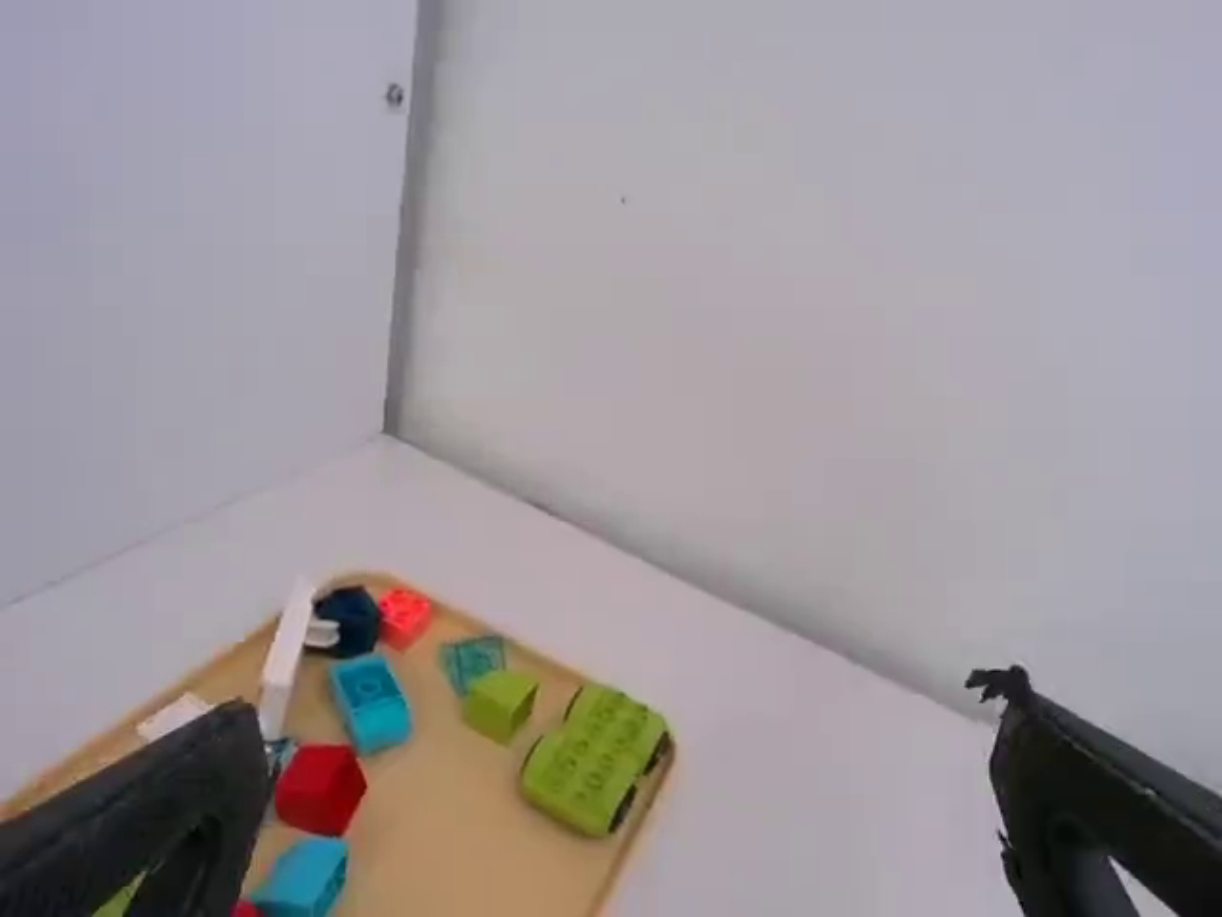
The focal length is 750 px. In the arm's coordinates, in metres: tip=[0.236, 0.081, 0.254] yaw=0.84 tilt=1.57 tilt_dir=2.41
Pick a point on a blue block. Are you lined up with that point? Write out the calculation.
Blue block: at (371, 702)
Spot straight below the gripper: below the image
Offset right in the image ≈ -0.087 m
Offset up in the image ≈ 0.256 m
Image right, in the arm's axes = (cos(yaw), sin(yaw)) = (cos(0.84), sin(0.84)) = (0.667, 0.745)
Image up, in the arm's axes = (-sin(yaw), cos(yaw)) = (-0.745, 0.667)
Move = offset right × image right + offset up × image up = -0.087 × (0.667, 0.745) + 0.256 × (-0.745, 0.667) = (-0.249, 0.106) m
Goal = tip + move = (0.236, 0.081) + (-0.249, 0.106) = (-0.013, 0.187) m
Length of the move = √((-0.249)² + 0.106²) = 0.271 m
Lined up (within 0.02 m)? 0.271 ≥ 0.02, so no
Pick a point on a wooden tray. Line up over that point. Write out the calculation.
Wooden tray: at (466, 822)
Spot straight below the gripper: below the image
Offset right in the image ≈ -0.019 m
Offset up in the image ≈ 0.204 m
Image right, in the arm's axes = (cos(yaw), sin(yaw)) = (cos(0.84), sin(0.84)) = (0.667, 0.745)
Image up, in the arm's axes = (-sin(yaw), cos(yaw)) = (-0.745, 0.667)
Move = offset right × image right + offset up × image up = -0.019 × (0.667, 0.745) + 0.204 × (-0.745, 0.667) = (-0.165, 0.122) m
Goal = tip + move = (0.236, 0.081) + (-0.165, 0.122) = (0.071, 0.203) m
Length of the move = √((-0.165)² + 0.122²) = 0.205 m
Lined up before the move (within 0.02 m)? 0.205 ≥ 0.02, so no
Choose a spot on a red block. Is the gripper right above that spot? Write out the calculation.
Red block: at (321, 786)
Spot straight below the gripper: below the image
Offset right in the image ≈ -0.092 m
Offset up in the image ≈ 0.188 m
Image right, in the arm's axes = (cos(yaw), sin(yaw)) = (cos(0.84), sin(0.84)) = (0.667, 0.745)
Image up, in the arm's axes = (-sin(yaw), cos(yaw)) = (-0.745, 0.667)
Move = offset right × image right + offset up × image up = -0.092 × (0.667, 0.745) + 0.188 × (-0.745, 0.667) = (-0.201, 0.057) m
Goal = tip + move = (0.236, 0.081) + (-0.201, 0.057) = (0.035, 0.138) m
Length of the move = √((-0.201)² + 0.057²) = 0.209 m
Lined up (within 0.02 m)? 0.209 ≥ 0.02, so no
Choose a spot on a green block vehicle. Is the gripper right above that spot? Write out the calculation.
Green block vehicle: at (594, 759)
Spot straight below the gripper: below the image
Offset right in the image ≈ 0.045 m
Offset up in the image ≈ 0.238 m
Image right, in the arm's axes = (cos(yaw), sin(yaw)) = (cos(0.84), sin(0.84)) = (0.667, 0.745)
Image up, in the arm's axes = (-sin(yaw), cos(yaw)) = (-0.745, 0.667)
Move = offset right × image right + offset up × image up = 0.045 × (0.667, 0.745) + 0.238 × (-0.745, 0.667) = (-0.147, 0.192) m
Goal = tip + move = (0.236, 0.081) + (-0.147, 0.192) = (0.089, 0.273) m
Length of the move = √((-0.147)² + 0.192²) = 0.242 m
Lined up (within 0.02 m)? 0.242 ≥ 0.02, so no
